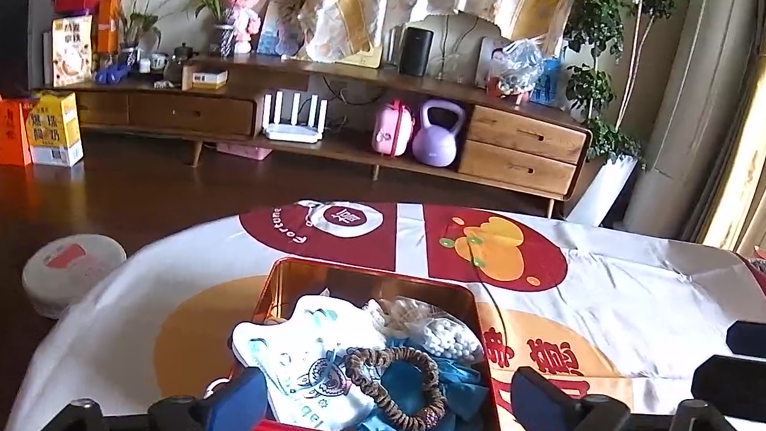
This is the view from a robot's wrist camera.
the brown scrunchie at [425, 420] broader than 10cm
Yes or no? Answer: no
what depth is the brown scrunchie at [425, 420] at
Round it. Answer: about 29cm
